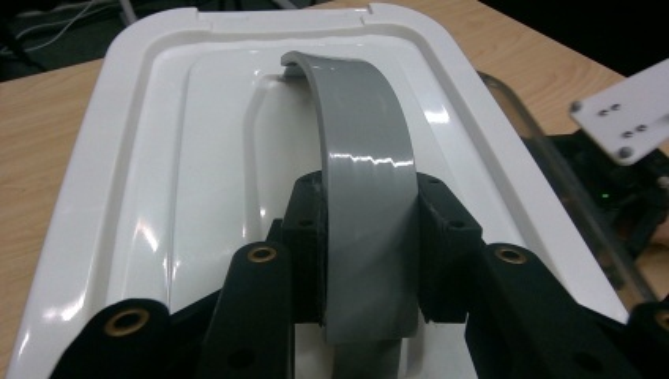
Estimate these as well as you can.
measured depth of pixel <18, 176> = 33.3 centimeters
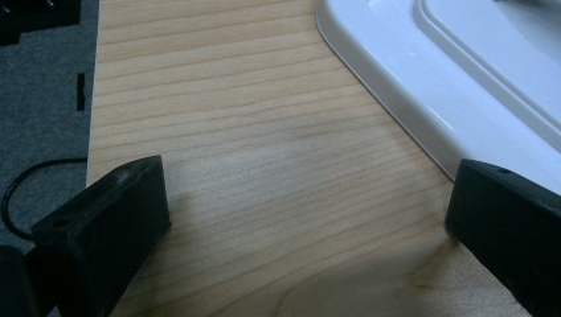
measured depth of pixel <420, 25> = 13.1 centimeters
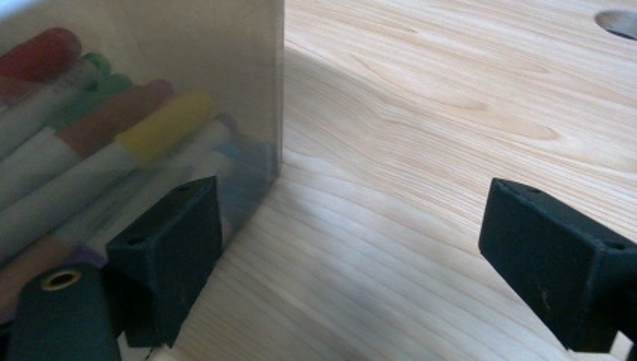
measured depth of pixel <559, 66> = 22.9 centimeters
